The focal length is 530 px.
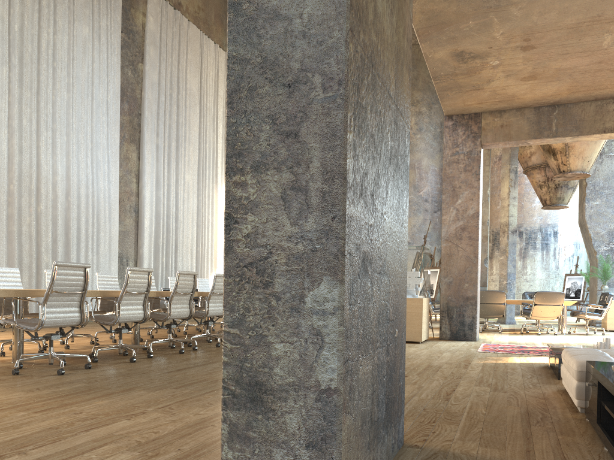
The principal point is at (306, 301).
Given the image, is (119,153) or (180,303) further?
(119,153)

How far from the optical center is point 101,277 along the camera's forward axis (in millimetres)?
7891

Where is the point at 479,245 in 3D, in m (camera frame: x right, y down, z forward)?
(2.94, -0.94, 8.99)

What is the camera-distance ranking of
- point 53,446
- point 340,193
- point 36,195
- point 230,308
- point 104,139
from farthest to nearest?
point 104,139
point 36,195
point 53,446
point 230,308
point 340,193

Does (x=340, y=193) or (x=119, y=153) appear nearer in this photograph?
(x=340, y=193)

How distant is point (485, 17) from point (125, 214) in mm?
9989

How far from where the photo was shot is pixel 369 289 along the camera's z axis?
201 centimetres

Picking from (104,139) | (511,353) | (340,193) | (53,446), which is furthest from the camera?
(104,139)

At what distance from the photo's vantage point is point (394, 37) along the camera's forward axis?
231 cm

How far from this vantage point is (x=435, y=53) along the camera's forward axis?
670 cm

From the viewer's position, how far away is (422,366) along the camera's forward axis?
568 cm

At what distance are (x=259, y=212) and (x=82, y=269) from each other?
12.4ft

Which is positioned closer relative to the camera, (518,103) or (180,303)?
(180,303)

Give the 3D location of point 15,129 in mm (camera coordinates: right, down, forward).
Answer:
(-5550, -3285, 10046)

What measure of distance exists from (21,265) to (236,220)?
1003 centimetres

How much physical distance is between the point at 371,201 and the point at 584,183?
14549 mm

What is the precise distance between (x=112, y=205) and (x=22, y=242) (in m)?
2.70

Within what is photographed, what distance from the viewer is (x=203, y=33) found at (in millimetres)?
16111

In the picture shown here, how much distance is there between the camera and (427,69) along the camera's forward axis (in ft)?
75.0

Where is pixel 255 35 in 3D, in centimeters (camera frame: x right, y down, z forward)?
(-18, -91, 180)

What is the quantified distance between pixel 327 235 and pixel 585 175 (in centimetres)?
1288

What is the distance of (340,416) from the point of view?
1.71 m

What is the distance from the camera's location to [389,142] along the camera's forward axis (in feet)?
7.44
